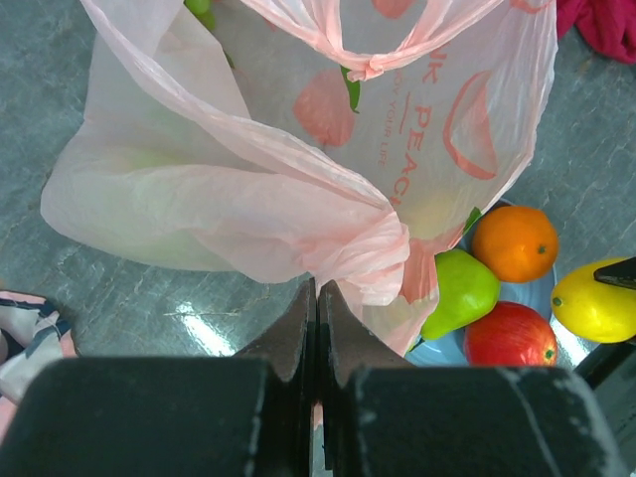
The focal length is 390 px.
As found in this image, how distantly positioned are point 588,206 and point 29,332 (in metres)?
0.578

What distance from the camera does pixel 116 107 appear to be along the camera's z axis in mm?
318

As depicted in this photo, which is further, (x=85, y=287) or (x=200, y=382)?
(x=85, y=287)

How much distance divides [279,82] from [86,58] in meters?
0.166

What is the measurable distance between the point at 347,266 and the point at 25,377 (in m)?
0.284

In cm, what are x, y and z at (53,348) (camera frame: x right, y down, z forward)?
(-21.6, 8.6, 30.7)

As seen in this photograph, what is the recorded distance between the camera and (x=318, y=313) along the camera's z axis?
0.363 feet

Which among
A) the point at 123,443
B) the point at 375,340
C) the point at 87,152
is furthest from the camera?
the point at 87,152

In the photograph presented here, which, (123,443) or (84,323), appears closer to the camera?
(123,443)

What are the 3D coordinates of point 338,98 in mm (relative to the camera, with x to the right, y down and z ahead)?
(14, -131, 360)

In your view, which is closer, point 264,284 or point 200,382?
point 200,382

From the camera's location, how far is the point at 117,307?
0.340m

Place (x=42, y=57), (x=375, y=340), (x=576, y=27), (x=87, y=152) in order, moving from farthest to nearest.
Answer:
(x=576, y=27)
(x=42, y=57)
(x=87, y=152)
(x=375, y=340)

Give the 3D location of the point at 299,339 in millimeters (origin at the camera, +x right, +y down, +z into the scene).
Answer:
(-5, 23, 89)

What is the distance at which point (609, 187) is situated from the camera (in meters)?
0.452

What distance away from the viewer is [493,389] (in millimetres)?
32

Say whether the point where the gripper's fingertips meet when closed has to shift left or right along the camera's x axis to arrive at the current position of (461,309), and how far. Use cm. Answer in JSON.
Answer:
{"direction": "right", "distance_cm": 12.1}

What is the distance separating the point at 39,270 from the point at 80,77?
0.555 ft

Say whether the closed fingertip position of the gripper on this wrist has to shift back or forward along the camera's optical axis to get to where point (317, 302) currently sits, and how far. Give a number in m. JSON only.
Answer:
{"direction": "back", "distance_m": 0.029}

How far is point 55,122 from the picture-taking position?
1.071ft

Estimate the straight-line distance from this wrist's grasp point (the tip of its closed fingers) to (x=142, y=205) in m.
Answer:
0.193

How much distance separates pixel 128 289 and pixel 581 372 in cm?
50.1

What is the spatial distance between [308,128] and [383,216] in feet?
0.736

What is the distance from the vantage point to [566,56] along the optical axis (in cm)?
43.7

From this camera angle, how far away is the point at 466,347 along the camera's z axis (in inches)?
14.90

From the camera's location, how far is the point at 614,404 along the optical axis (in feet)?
1.496

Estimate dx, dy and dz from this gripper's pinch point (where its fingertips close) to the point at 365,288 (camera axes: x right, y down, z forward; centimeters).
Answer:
(1.9, 0.2, 1.3)
